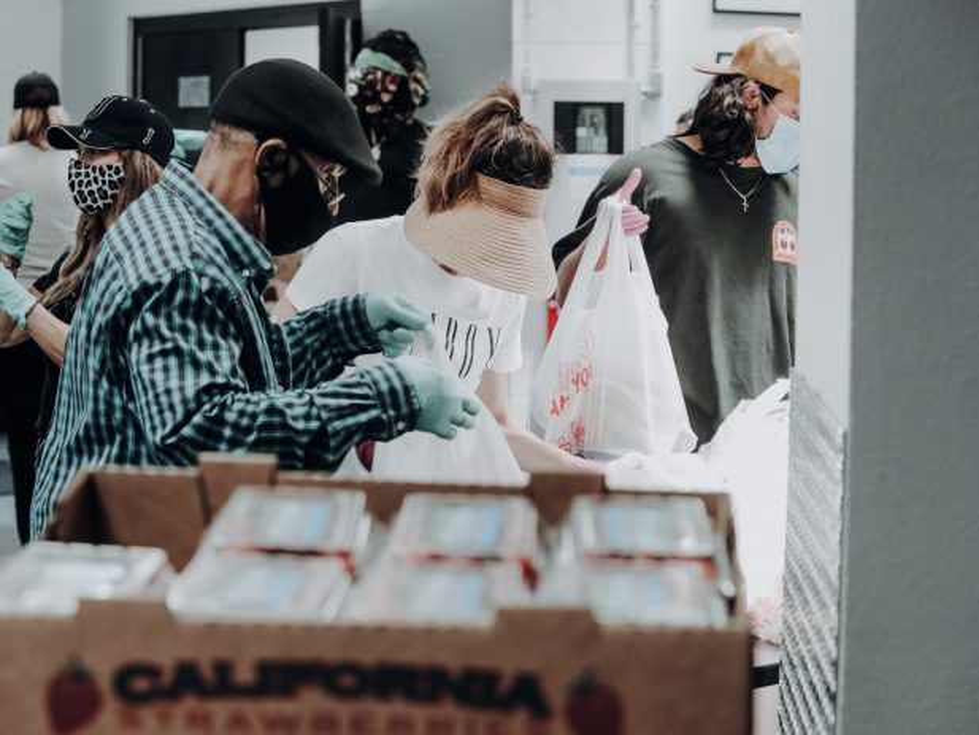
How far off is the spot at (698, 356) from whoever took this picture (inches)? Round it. I'd say 142 in.
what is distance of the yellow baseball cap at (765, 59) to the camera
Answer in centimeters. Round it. 341 cm from the camera.
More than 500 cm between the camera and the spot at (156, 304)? No.
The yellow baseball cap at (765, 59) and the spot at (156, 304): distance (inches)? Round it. Around 63 in, point to point.
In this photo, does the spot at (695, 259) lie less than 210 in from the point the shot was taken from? Yes.
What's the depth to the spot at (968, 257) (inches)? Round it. It's 73 in away.
